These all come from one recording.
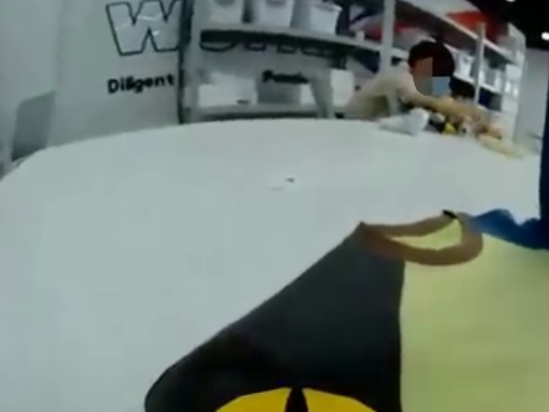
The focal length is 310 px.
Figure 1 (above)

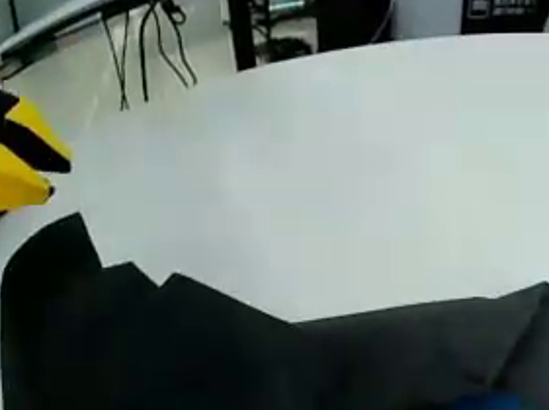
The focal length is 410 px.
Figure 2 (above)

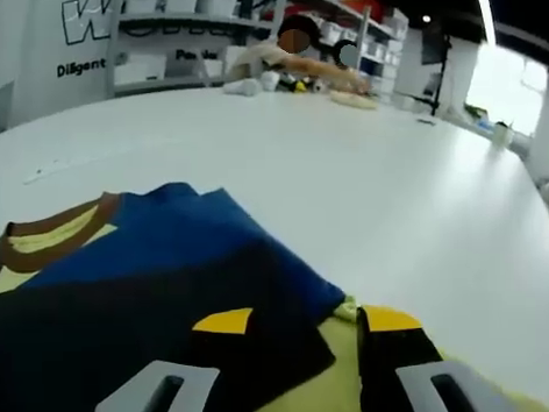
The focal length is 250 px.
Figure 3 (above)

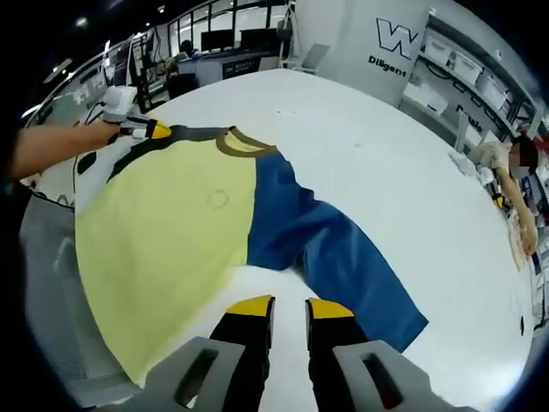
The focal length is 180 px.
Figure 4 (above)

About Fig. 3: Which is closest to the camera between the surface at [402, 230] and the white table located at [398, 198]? surface at [402, 230]
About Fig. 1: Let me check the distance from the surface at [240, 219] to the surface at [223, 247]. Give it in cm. 5.0
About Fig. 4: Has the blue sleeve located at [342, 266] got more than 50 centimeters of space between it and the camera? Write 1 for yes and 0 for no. 0
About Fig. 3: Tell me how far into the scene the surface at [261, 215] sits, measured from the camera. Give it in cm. 21.0
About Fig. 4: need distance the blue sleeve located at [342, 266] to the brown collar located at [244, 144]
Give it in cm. 27.4
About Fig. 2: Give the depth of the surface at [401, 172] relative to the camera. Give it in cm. 22.9
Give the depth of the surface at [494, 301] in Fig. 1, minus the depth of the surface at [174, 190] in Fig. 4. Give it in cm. -10.0
